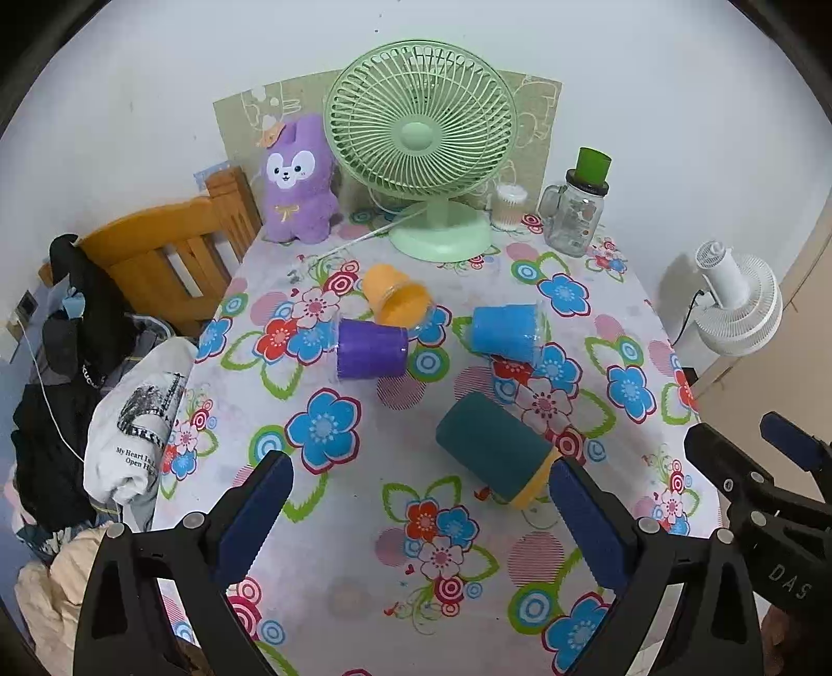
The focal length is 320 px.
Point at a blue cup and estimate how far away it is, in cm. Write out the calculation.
Pixel: (509, 332)
Edges: (471, 323), (542, 336)
Apparent span = √((542 − 471)² + (336 − 323)²) = 72 px
Physical span ≈ 8.0 cm
Distance = focal length × physical span ÷ apparent span = 320 × 8.0 ÷ 72 = 35.6 cm
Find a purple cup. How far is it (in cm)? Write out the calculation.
Pixel: (368, 348)
Edges: (334, 349), (407, 349)
Apparent span = 407 − 334 = 73 px
Physical span ≈ 7.5 cm
Distance = focal length × physical span ÷ apparent span = 320 × 7.5 ÷ 73 = 32.9 cm
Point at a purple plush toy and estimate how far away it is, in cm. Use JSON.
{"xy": [299, 203], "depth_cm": 45.6}
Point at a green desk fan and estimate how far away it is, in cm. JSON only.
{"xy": [420, 118], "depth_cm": 26.0}
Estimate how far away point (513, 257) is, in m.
0.491
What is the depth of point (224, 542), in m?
0.061
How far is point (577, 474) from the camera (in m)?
0.095
